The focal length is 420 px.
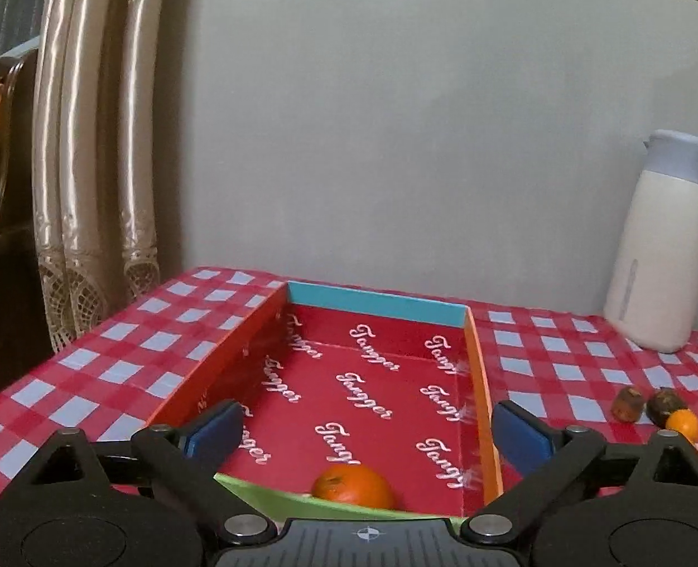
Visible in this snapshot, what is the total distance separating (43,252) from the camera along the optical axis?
0.501 meters

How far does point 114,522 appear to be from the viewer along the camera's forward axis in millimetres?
53

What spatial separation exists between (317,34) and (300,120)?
12.9cm

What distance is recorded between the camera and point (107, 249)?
55.4cm

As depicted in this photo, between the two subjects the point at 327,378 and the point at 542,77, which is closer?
the point at 327,378

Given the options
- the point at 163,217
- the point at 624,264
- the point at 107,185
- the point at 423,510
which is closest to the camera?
the point at 423,510

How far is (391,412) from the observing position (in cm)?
29.2

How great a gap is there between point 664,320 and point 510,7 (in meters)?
0.447

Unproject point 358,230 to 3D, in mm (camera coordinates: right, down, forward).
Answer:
(13, -74, 581)

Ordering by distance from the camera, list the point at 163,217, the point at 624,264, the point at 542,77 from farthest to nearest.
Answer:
the point at 163,217
the point at 542,77
the point at 624,264

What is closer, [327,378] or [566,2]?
[327,378]

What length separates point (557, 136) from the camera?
483 millimetres

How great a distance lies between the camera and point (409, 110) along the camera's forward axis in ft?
1.698

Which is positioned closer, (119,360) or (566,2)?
(119,360)

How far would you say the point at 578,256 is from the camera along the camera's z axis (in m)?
0.522

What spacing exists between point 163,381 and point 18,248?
48.6cm

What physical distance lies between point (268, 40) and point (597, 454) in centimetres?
61.8

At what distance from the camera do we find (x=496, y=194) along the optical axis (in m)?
0.526

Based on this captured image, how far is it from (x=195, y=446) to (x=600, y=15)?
0.649 m

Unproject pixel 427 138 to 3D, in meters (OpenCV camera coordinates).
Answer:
(0.102, -0.193, 0.524)

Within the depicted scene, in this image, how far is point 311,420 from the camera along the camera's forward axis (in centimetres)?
27.8

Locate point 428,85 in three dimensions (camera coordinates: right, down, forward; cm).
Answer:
(10.2, -26.4, 50.2)

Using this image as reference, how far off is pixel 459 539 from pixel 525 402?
29.2cm
